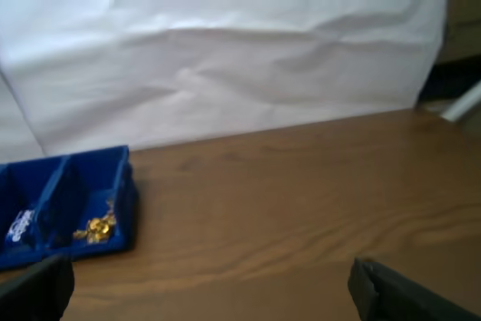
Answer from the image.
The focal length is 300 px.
Prompt: Tell me the sideways offset of the gold candies near 96,230 relative to the end effector.
A: left: 17 cm B: right: 17 cm
Response: A

Prompt: Report the depth value at the gold candies near 96,230.
A: 41 cm B: 164 cm C: 20 cm D: 82 cm
Response: A

